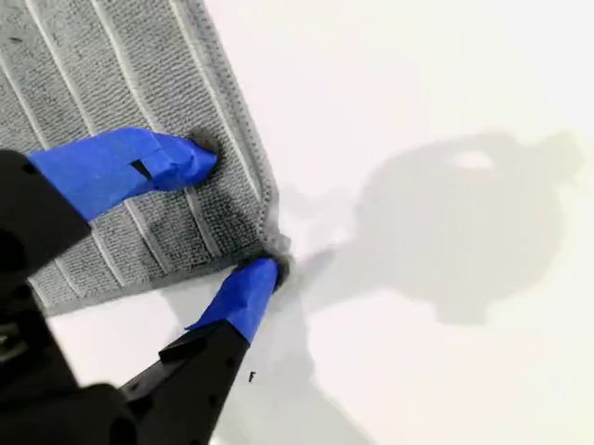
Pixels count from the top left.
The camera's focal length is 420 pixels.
Q1. What distance is pixel (486, 404) from the camera at? Reply in plain English.
A1. The camera is 0.141 m from pixel (486, 404).

Q2. How far away does the towel @ (94, 83) sit from the point where this was shot? Reply in plain English. Write 'absent' for anything that's not in the picture.
A2. Somewhere near 0.148 m.

Q3. From the camera, how far is pixel (561, 159)? Reply in plain English.
A3. Its depth is about 0.114 m.

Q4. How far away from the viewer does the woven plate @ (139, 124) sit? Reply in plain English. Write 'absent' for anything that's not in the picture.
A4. absent

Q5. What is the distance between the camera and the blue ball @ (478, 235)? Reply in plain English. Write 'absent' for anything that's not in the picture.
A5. absent

